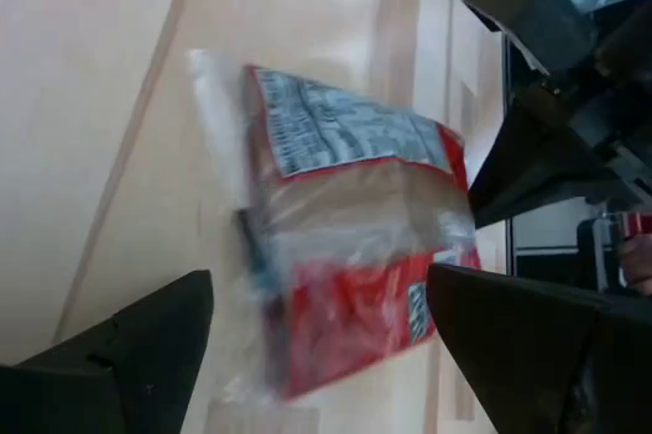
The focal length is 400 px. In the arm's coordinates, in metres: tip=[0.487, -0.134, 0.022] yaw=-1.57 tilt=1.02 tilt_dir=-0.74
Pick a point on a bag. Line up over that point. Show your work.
Bag: at (363, 247)
Going straight down, the gripper lands at: (293, 288)
Gap right in the picture: about 0.025 m
Gap up in the picture: about 0.015 m
Picture right, in the arm's axes = (cos(yaw), sin(yaw)) = (cos(-1.57), sin(-1.57)) = (0.001, -1.000)
Picture up, in the arm's axes = (-sin(yaw), cos(yaw)) = (1.000, 0.001)
Move = gap right * picture right + gap up * picture up = 0.025 * (0.001, -1.000) + 0.015 * (1.000, 0.001) = (0.015, -0.025) m
New position = tip + move = (0.487, -0.134) + (0.015, -0.025) = (0.502, -0.159) m
Length of the move = sqrt(0.015^2 + (-0.025)^2) = 0.029 m
Lined up before the move (within 0.02 m)? 0.029 >= 0.02, so no
